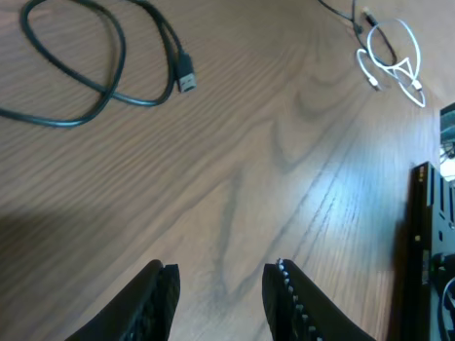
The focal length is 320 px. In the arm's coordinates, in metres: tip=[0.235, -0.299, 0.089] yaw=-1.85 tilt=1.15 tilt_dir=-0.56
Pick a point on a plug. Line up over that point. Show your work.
Plug: pixel (184, 69)
Spot straight below the gripper: (119, 322)
Error right in the picture ≈ 0.013 m
Error up in the picture ≈ 0.194 m
Picture right, in the arm's axes = (cos(yaw), sin(yaw)) = (cos(-1.85), sin(-1.85)) = (-0.276, -0.961)
Picture up, in the arm's axes = (-sin(yaw), cos(yaw)) = (0.961, -0.276)
Move = error right × picture right + error up × picture up = 0.013 × (-0.276, -0.961) + 0.194 × (0.961, -0.276) = (0.183, -0.066) m
Target = tip + move = (0.235, -0.299) + (0.183, -0.066) = (0.418, -0.365) m
Distance to move = √(0.183² + (-0.066)²) = 0.195 m
Already lined up (within 0.02 m)? 0.195 ≥ 0.02, so no
